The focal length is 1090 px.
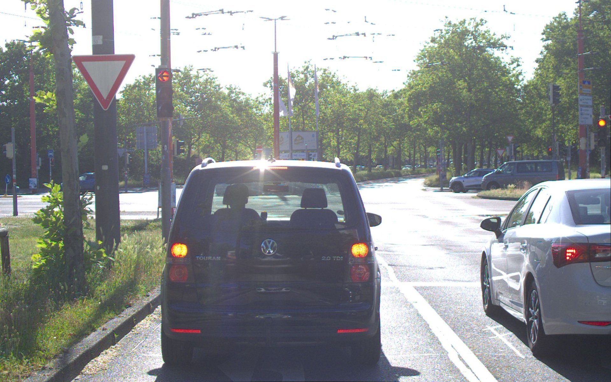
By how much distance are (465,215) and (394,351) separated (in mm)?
30620

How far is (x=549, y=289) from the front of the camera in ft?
28.6

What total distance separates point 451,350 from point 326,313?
5.23 feet

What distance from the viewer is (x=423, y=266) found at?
711 inches

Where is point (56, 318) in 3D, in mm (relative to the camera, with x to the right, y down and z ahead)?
(-2192, 1160, 9668)

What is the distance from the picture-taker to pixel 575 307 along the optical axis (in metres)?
8.27

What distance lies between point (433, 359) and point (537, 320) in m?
1.03

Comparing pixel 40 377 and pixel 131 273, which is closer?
pixel 40 377

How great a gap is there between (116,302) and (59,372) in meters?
3.61

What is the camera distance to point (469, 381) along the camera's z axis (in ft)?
26.5

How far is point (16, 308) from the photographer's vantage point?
9.97 m

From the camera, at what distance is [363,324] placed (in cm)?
797

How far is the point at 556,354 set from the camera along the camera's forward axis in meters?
8.81

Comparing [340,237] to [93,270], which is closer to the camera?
[340,237]

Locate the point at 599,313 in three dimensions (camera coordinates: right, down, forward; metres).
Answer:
(2.27, 0.96, 8.38)

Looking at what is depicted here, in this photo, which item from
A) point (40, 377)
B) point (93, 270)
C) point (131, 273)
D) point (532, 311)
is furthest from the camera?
point (131, 273)

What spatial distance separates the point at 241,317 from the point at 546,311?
8.72 ft

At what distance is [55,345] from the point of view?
8533 mm

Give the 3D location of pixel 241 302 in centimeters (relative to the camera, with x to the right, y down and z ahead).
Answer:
(-46, 84, 801)

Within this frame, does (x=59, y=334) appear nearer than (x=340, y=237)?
No

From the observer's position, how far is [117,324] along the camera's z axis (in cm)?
1018

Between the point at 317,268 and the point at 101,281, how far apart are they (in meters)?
4.68

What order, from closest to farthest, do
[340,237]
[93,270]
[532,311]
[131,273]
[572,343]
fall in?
[340,237], [572,343], [532,311], [93,270], [131,273]
